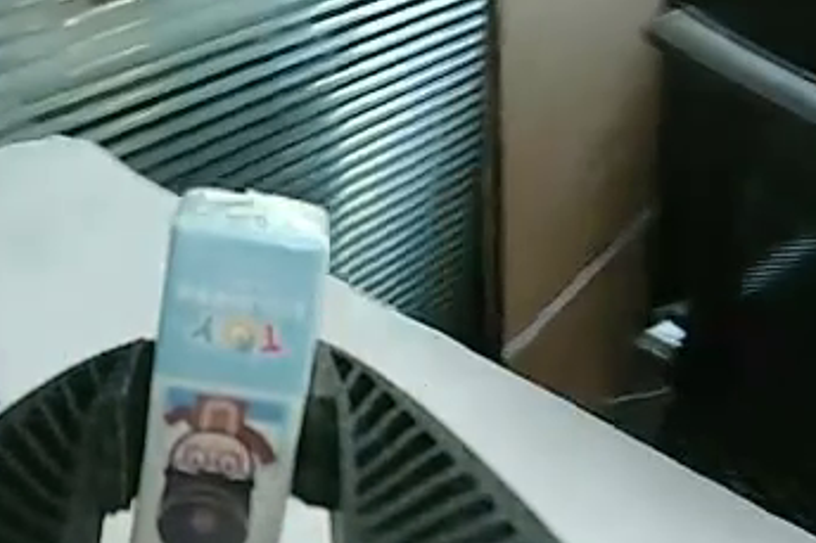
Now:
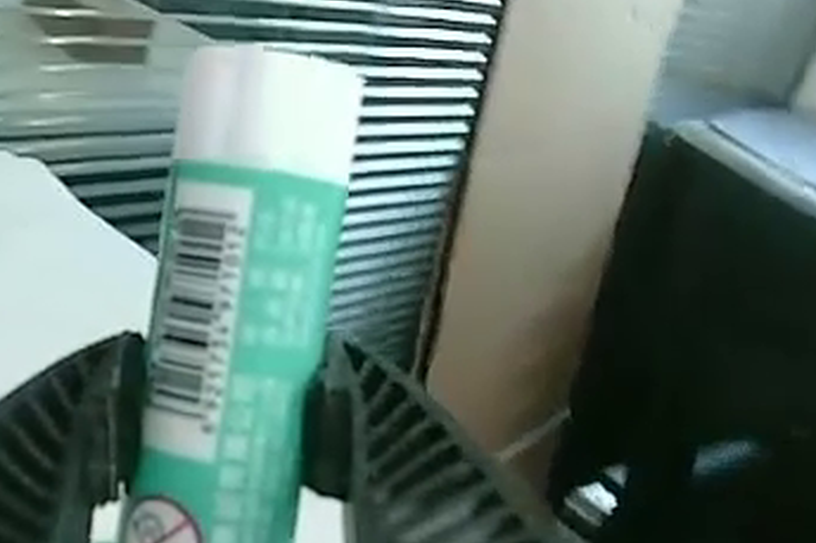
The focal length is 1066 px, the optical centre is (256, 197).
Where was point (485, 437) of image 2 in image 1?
[568, 251]
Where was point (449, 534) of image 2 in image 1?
on the gripper
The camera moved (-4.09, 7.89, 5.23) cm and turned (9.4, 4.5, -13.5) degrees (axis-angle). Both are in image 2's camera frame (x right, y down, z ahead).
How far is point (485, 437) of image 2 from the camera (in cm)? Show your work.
In image 1: (568, 251)
Lens distortion: small
With the camera's turn undone = (568, 251) rotated by (-9.4, -4.5, 13.5) degrees = (445, 488)
Disparity in y = 488 − 437 = 51 px
Pixels from centre = 488 − 197 = 291 px
Depth = (focal length × move down − pixels from centre × move ahead) ÷ disparity = (1066 × 7.89 − 291 × 5.23) ÷ 51 = (8410.74 − 1521.93) ÷ 51 = 6888.81 ÷ 51 = 135.1 cm
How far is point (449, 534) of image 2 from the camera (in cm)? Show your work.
In image 1: it moves with the camera, so can't triangulate
Depth by eye ≈ 9.7 cm
